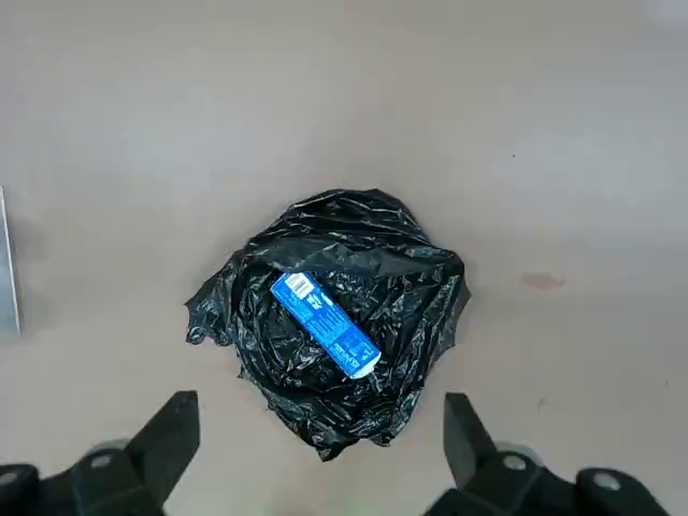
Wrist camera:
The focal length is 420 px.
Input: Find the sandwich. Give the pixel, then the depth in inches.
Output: Sandwich not found
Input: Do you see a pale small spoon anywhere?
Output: Nope
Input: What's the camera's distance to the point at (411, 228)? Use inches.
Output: 23.2
